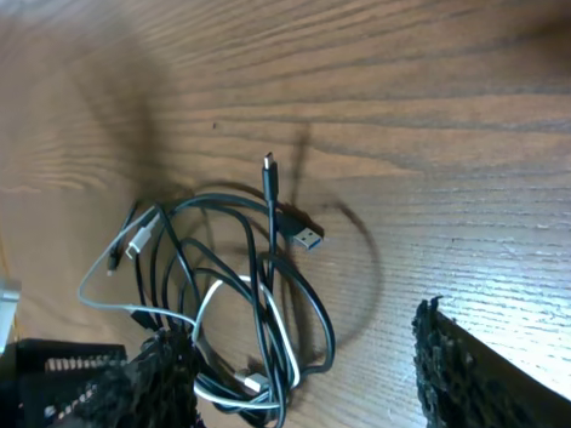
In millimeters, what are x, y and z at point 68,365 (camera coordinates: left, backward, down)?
(171, -310, 119)

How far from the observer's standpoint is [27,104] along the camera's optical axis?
555 mm

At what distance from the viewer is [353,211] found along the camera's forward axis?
222 mm

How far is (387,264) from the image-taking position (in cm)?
21.3

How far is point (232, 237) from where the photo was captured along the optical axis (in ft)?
0.974

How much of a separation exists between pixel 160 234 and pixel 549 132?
30.7 cm

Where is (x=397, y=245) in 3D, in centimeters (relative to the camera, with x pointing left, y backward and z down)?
(-5.9, -20.7, 1.7)

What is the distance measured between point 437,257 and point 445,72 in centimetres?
8.8

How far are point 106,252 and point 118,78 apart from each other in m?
0.195

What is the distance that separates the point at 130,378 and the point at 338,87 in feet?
0.603

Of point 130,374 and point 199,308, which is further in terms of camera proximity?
point 199,308

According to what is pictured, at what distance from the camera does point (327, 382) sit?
0.256m

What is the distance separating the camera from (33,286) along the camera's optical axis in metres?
0.677

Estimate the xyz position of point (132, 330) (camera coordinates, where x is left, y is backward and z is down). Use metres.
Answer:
(0.170, -0.439, 0.129)

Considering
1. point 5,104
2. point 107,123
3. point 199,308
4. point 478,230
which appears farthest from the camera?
point 5,104

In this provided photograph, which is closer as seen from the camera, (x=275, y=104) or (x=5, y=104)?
(x=275, y=104)

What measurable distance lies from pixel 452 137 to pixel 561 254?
0.066 m

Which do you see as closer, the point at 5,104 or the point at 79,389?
the point at 79,389

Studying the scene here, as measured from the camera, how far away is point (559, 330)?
0.163m

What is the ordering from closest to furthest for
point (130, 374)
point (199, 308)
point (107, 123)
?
point (130, 374) < point (199, 308) < point (107, 123)

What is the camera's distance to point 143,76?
1.127ft

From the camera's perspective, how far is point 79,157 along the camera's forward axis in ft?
1.517

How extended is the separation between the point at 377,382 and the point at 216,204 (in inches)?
6.57
